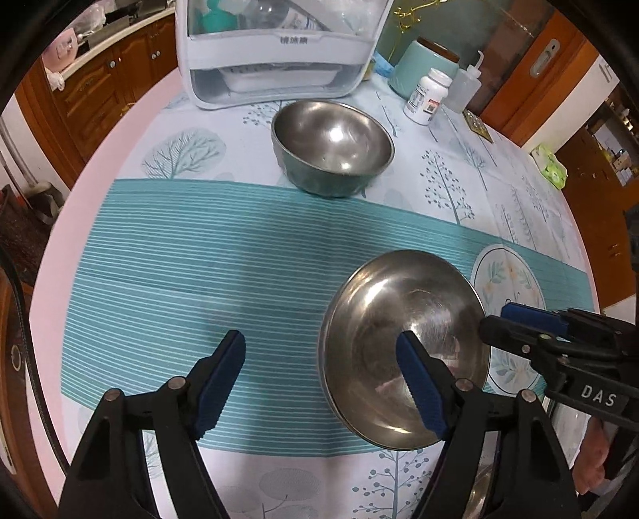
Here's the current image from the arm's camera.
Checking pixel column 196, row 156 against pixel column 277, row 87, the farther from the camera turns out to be pixel column 277, row 87.
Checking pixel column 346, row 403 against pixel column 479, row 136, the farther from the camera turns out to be pixel column 479, row 136.
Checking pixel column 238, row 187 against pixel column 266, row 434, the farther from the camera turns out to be pixel column 238, row 187.
